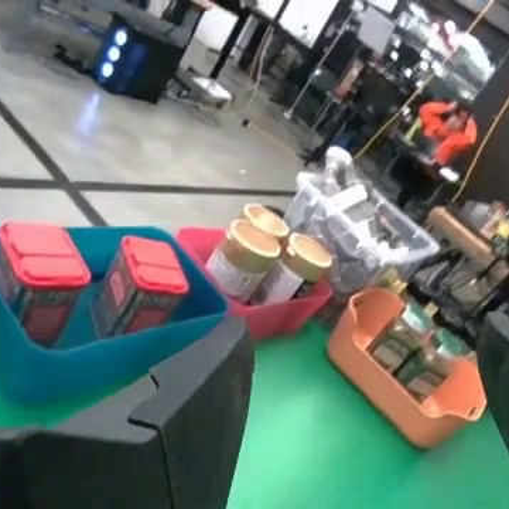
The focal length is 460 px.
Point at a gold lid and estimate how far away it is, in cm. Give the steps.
Pixel: (256, 214)
Endpoints: (244, 206), (288, 234)
Span in pixels = √((288 − 244)² + (234 − 206)²) = 52 px
Actual span ≈ 6.0 cm
Distance = focal length × actual span ÷ span in pixels = 460 × 6.0 ÷ 52 = 53.1 cm
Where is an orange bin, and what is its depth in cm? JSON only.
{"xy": [429, 419], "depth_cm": 52.6}
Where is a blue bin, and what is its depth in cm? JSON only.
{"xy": [43, 375], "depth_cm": 30.6}
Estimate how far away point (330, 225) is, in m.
0.618
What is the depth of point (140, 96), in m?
3.662
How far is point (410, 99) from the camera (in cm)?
477.0
